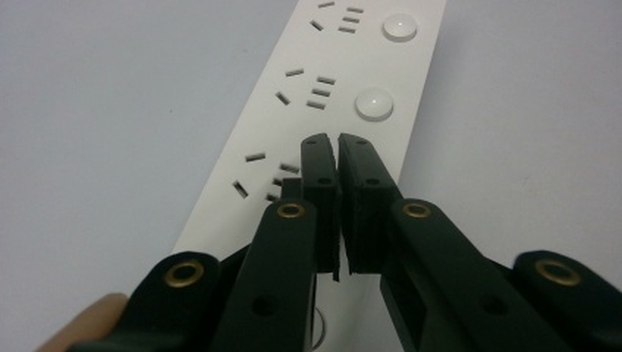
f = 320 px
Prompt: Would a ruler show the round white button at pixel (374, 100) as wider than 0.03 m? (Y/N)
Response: N

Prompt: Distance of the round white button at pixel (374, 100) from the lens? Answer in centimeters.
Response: 12.5 cm from the camera.

